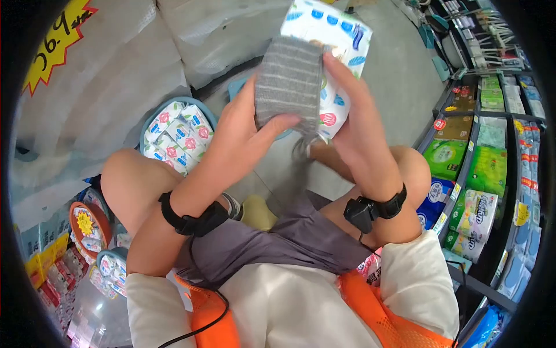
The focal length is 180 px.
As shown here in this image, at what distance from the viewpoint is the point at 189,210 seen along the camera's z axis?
8.14 inches

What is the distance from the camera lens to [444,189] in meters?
0.59

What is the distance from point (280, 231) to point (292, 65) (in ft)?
1.40

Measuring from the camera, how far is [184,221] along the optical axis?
205mm

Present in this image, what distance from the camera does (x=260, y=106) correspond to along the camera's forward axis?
7.35 inches

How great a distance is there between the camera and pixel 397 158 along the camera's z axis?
0.30m

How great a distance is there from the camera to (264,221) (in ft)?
1.93

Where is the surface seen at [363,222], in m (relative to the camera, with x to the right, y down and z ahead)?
(0.123, 0.074, 0.238)

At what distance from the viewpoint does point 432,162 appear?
75.0cm

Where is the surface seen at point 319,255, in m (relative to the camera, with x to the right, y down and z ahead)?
(0.098, 0.203, 0.403)

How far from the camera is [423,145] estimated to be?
0.90m

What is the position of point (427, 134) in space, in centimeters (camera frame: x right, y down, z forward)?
(104.9, -27.9, 92.9)

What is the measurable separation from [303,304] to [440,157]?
1.11m

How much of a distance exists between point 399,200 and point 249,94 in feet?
0.81

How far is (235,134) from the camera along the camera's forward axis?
0.612 feet

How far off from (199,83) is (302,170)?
1.758 ft
